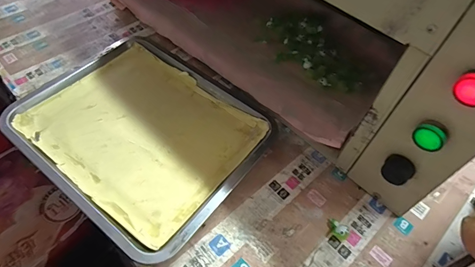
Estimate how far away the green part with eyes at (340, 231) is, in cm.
40.4
